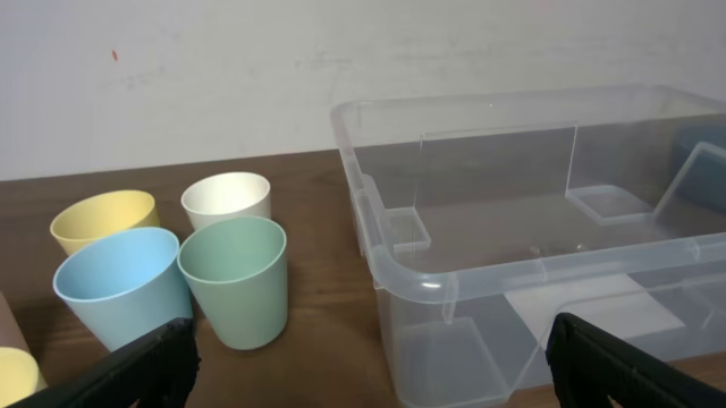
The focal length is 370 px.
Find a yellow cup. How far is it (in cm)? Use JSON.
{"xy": [115, 211], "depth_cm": 33.6}
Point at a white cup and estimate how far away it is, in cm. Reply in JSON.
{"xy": [228, 196], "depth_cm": 36.5}
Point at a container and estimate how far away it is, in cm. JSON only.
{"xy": [538, 197], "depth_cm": 46.7}
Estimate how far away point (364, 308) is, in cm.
32.3
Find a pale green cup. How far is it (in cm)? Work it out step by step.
Location: (233, 260)
Opposite edges: (231, 219), (234, 348)
Size in the image = √((234 − 231)² + (348 − 219)²) = 129 px
Actual size ≈ 10.1 cm
Depth = focal length × actual size ÷ size in the image = 370 × 10.1 ÷ 129 = 29.0 cm
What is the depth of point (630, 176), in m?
0.445
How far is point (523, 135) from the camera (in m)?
0.439
